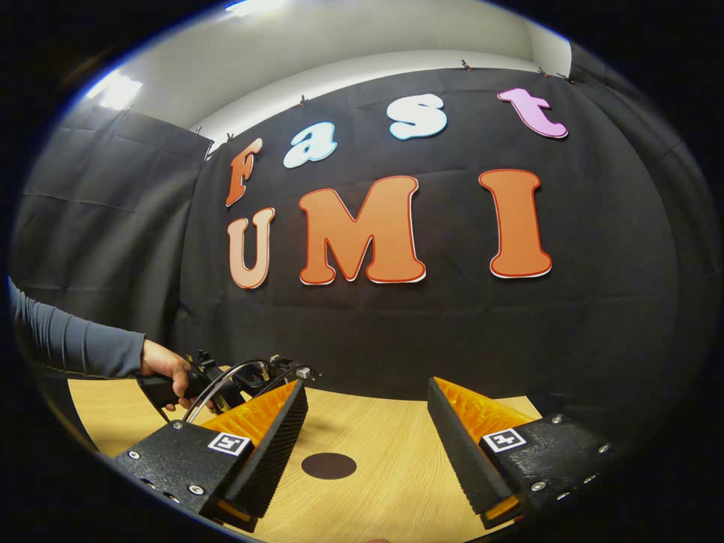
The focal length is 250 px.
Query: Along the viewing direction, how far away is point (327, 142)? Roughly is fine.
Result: about 0.69m
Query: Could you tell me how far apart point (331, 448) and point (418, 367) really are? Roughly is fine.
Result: about 0.30m
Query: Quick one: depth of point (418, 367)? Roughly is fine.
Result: about 0.53m
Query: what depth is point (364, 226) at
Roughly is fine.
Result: about 0.60m
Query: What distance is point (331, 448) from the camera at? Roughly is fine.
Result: about 0.31m
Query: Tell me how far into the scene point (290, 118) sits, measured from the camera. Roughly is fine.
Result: about 0.81m
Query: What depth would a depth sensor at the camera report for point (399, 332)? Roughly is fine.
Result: about 0.55m
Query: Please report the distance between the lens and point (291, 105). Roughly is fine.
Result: about 0.85m
